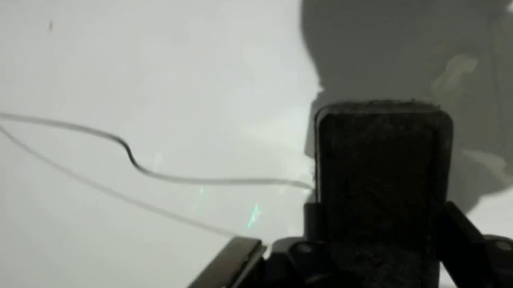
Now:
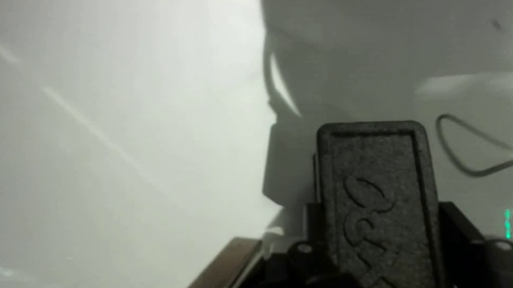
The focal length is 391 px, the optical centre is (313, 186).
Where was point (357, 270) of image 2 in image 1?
moved
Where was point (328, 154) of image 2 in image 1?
moved
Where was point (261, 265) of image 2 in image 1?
on the gripper
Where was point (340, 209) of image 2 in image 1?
moved
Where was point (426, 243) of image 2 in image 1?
moved
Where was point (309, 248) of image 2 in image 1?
on the gripper
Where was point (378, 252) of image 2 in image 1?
moved
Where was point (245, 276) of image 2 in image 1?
on the gripper
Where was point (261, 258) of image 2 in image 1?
on the gripper
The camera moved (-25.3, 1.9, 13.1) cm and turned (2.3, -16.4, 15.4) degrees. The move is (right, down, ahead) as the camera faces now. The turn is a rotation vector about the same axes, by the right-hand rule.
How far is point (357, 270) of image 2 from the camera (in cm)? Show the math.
Match in image 1: it moved, so can't triangulate
Depth ≈ 14.6 cm
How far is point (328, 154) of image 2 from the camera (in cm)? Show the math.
Match in image 1: it moved, so can't triangulate
Depth ≈ 16.8 cm
